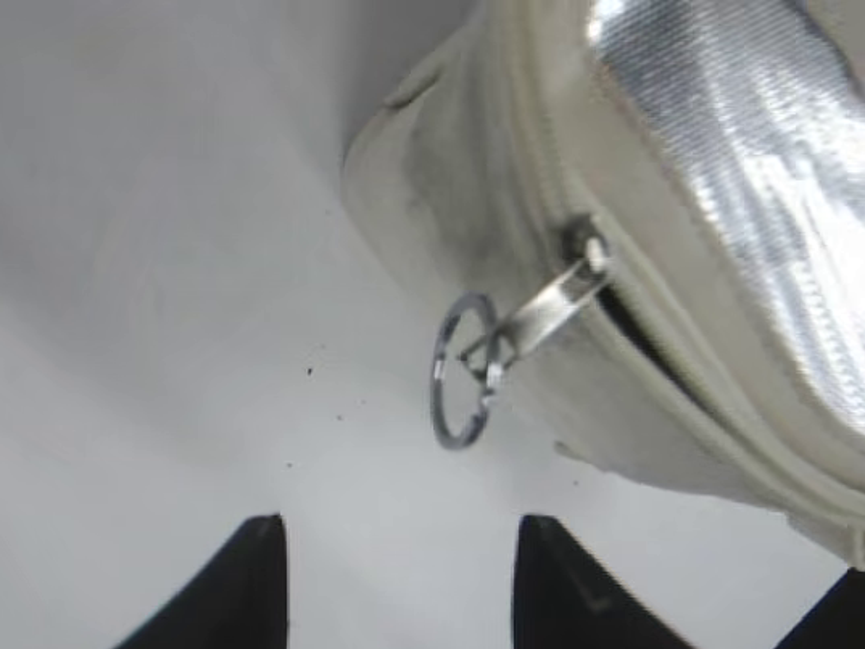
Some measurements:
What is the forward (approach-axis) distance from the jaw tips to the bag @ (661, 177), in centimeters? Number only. 3.8
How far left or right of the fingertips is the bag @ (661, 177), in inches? right 1.7
